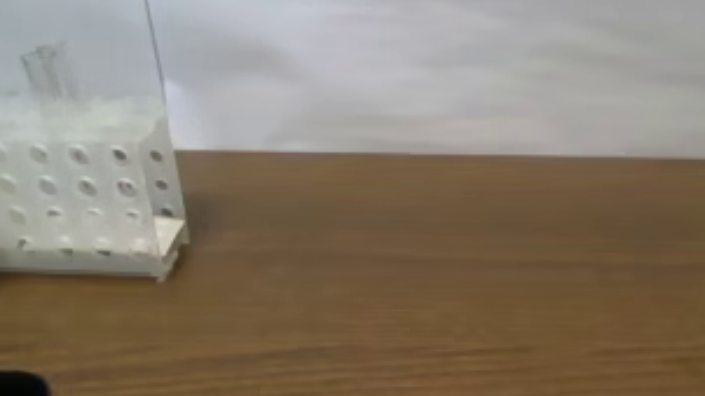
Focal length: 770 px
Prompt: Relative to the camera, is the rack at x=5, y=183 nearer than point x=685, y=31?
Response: yep

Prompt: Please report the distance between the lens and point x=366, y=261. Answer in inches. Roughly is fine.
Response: approximately 19 inches

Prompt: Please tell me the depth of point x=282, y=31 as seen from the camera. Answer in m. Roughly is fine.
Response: approximately 0.61 meters

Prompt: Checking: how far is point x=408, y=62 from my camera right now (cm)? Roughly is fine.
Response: approximately 61 centimeters

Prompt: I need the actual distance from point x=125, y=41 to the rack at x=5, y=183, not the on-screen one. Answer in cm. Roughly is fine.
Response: approximately 20 centimeters

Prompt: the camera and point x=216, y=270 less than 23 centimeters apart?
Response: nope

